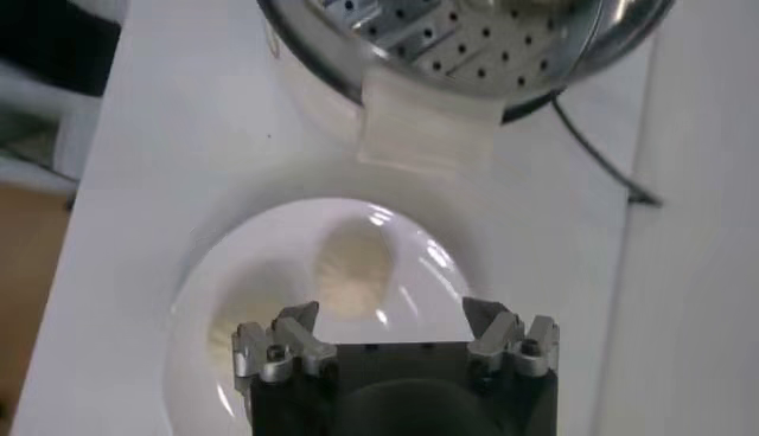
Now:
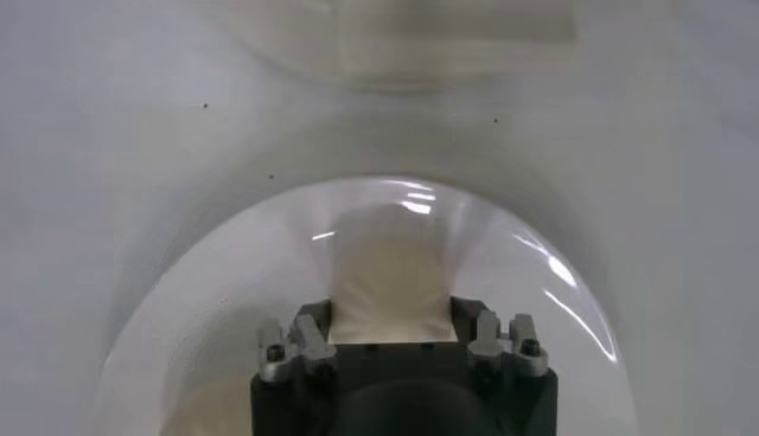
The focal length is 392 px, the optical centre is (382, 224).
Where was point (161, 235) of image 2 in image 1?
[227, 209]
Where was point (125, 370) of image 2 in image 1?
[196, 283]
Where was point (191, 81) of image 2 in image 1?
[264, 121]
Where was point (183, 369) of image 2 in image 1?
[226, 290]
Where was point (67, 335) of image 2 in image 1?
[159, 257]
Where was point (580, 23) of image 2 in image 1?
[506, 133]
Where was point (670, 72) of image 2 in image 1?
[555, 175]
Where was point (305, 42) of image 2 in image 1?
[337, 112]
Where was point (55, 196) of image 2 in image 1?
[169, 173]
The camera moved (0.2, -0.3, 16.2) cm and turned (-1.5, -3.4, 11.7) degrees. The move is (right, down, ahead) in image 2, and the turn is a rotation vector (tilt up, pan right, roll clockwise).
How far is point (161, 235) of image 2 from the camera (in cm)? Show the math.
In image 1: (227, 209)
Lens distortion: small
With the camera's turn undone = (227, 209) rotated by (1.5, 3.4, -11.7) degrees = (252, 228)
Parallax in x = 252 - 161 = 91 px
Pixels from centre = 252 - 382 = -130 px
Depth = (focal length × move right - pixels from centre × move ahead) / parallax = (392 × 0.2 - (-130) × 16.2) / 91 = (78.4 - (-2106)) / 91 = 2184.4 / 91 = 24.0 cm
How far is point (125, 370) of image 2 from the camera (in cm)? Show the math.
In image 1: (196, 283)
Lens distortion: small
With the camera's turn undone = (196, 283) rotated by (1.5, 3.4, -11.7) degrees = (239, 304)
Parallax in x = 239 - 125 = 114 px
Pixels from centre = 239 - 382 = -143 px
Depth = (focal length × move right - pixels from centre × move ahead) / parallax = (392 × 0.2 - (-143) × 16.2) / 114 = (78.4 - (-2316.6)) / 114 = 2395 / 114 = 21.0 cm
